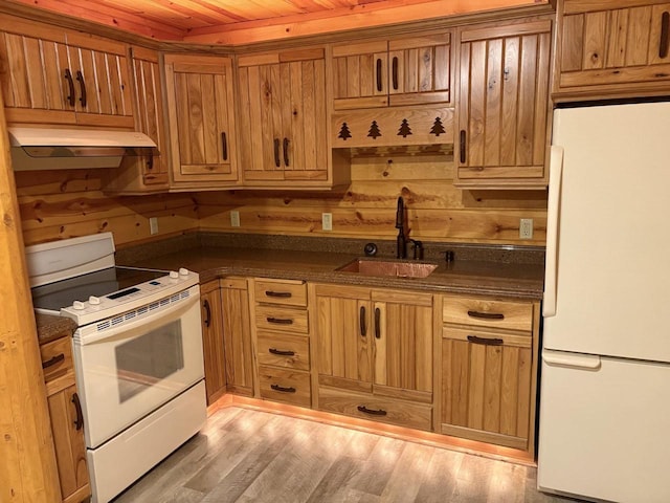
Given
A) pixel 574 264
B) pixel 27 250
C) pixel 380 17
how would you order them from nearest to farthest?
pixel 574 264
pixel 27 250
pixel 380 17

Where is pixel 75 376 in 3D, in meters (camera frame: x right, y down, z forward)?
(-1.08, 0.52, 2.11)

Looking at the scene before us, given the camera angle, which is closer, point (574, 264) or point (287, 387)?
point (574, 264)

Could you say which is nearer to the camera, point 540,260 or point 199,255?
point 540,260

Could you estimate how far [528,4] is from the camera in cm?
237

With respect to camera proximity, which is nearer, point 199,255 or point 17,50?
point 17,50

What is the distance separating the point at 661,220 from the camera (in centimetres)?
189

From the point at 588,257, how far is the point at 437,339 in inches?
32.9

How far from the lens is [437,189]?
297cm

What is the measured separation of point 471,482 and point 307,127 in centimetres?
203

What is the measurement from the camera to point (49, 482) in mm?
2002

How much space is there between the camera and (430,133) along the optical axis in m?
2.64

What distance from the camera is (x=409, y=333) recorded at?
2.59 meters

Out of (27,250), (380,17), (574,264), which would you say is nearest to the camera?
(574,264)

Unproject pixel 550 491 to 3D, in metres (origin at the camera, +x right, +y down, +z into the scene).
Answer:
(0.97, 1.08, 2.28)

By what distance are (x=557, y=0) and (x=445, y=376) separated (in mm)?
1751

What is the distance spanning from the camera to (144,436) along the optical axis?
7.89 feet

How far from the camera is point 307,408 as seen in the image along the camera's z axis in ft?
9.68

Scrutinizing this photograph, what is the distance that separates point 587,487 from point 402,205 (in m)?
1.65

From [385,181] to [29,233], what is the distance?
1942 millimetres

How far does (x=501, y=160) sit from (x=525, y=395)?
114 centimetres

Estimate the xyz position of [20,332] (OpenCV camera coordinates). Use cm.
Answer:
(-116, 30, 187)

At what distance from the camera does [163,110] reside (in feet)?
9.46
